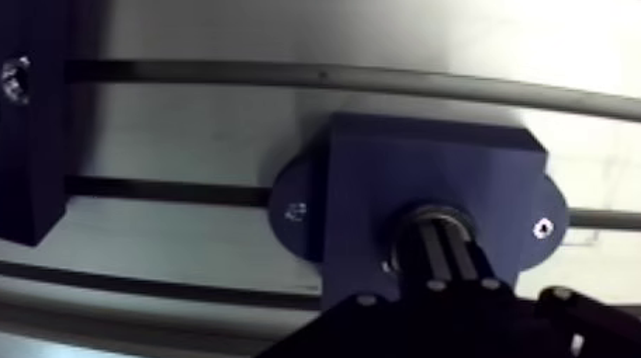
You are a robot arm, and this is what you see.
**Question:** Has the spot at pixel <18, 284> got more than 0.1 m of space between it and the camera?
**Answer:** Yes.

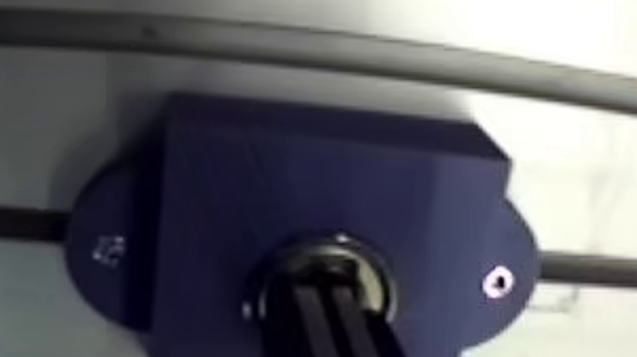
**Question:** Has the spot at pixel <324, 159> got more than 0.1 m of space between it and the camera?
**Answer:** Yes.

